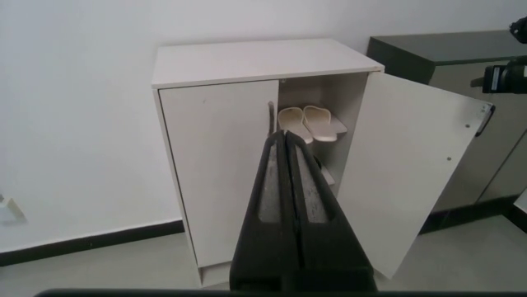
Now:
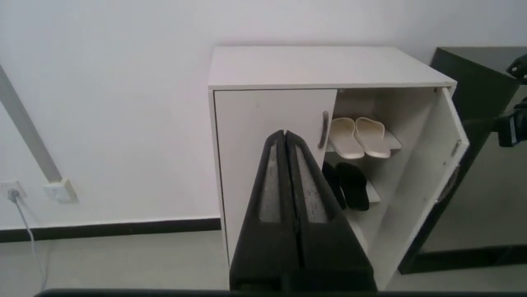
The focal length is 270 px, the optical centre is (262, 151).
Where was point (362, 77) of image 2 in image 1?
[301, 67]
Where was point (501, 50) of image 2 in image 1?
[422, 37]
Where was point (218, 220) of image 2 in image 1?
[180, 222]
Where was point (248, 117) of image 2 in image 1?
[196, 113]
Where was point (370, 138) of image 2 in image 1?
[318, 124]
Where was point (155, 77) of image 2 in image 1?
[98, 82]
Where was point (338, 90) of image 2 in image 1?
[280, 80]
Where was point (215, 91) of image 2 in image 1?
[159, 89]
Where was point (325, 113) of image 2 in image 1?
[270, 103]
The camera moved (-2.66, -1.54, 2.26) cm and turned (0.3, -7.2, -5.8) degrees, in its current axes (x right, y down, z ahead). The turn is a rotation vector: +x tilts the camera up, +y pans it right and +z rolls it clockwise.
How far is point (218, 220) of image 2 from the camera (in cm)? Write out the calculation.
Same point in image 1: (180, 222)
Lens distortion: small
Without the rotation = (180, 222) rotated by (-0.3, 7.2, 5.8) degrees = (209, 215)
Shift in x = 209 - 218 = -9 px, too small to triangulate
Estimated depth ~ 104.0 cm
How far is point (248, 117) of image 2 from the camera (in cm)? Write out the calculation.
Same point in image 1: (196, 113)
Lens distortion: small
Without the rotation = (196, 113) rotated by (-0.3, 7.2, 5.8) degrees = (235, 111)
Shift in x = 235 - 248 = -13 px
Pixels from centre = 235 - 262 = -27 px
Depth = (focal length * move right - pixels from centre * move ahead) / shift = (270 * (-2.66) - (-27) * 2.26) / (-13) = (-718.2 - (-61.02)) / (-13) = -657.18 / (-13) = 50.6 cm
